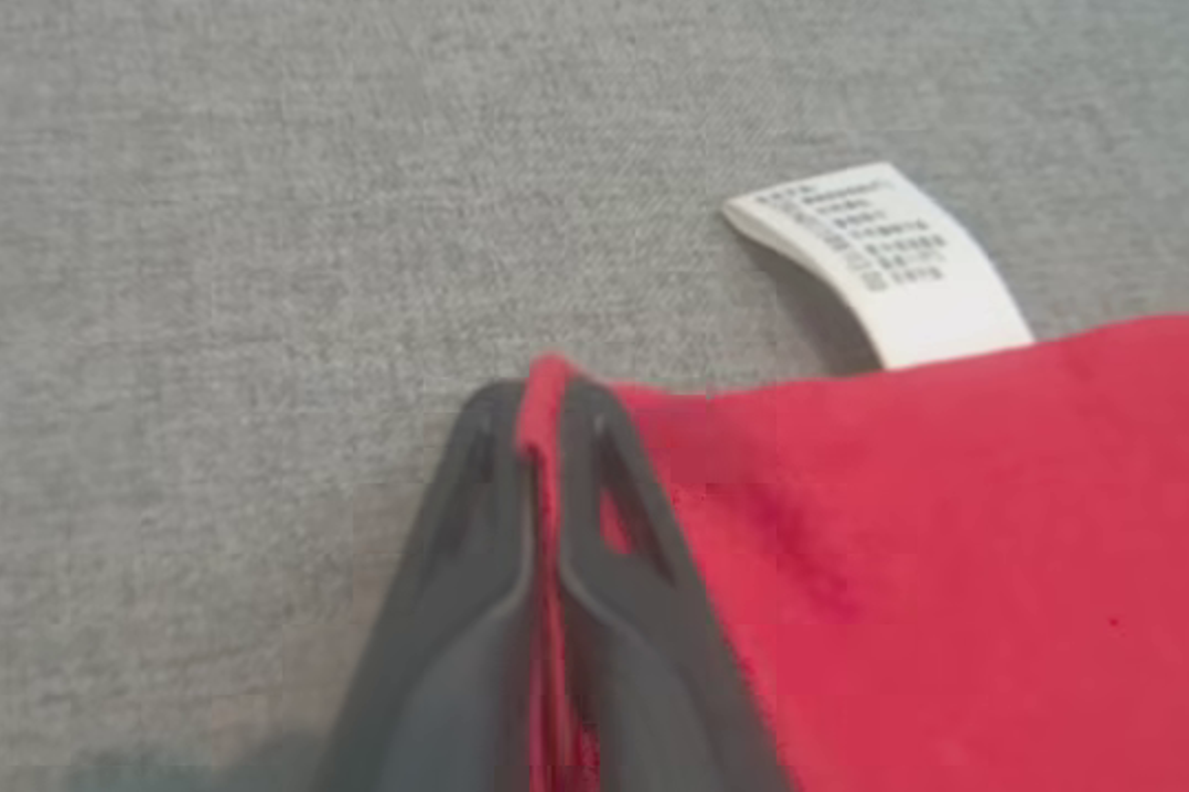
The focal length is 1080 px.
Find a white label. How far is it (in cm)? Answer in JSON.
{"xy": [885, 261], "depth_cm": 12.6}
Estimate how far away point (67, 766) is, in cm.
8.7
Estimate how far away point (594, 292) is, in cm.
12.2
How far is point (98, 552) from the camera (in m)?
0.10
